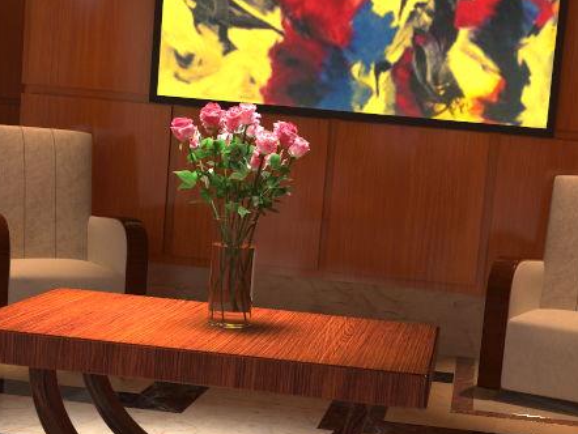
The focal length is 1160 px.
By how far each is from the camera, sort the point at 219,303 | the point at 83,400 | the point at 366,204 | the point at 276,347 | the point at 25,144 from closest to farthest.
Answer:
the point at 276,347 < the point at 219,303 < the point at 83,400 < the point at 25,144 < the point at 366,204

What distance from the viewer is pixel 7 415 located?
13.4 feet

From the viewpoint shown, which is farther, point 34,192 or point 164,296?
point 164,296

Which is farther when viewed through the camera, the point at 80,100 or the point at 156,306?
the point at 80,100

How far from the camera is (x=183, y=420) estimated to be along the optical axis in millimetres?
4165

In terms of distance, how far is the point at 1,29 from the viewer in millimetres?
8299

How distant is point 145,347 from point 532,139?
3.29 meters

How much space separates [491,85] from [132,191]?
187 centimetres

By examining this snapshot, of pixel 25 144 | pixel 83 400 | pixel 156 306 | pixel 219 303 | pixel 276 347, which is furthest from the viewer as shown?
pixel 25 144

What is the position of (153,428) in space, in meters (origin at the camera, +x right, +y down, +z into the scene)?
(-0.47, 0.73, 4.03)

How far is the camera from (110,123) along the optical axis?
19.5 feet

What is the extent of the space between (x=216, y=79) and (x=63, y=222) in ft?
3.40

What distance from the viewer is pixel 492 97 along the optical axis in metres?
5.56

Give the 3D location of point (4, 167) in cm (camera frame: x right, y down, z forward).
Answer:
(-128, -22, 534)

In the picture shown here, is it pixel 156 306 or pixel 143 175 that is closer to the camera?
pixel 156 306

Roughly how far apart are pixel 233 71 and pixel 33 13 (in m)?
1.08

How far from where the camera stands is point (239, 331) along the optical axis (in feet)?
10.0

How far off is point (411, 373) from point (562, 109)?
10.5 ft

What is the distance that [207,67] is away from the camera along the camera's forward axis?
19.0 ft

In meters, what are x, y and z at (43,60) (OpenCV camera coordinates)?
(-1.23, -0.78, 5.98)

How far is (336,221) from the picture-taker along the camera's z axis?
5792 mm

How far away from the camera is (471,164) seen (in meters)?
5.66

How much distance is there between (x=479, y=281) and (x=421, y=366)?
3010 millimetres
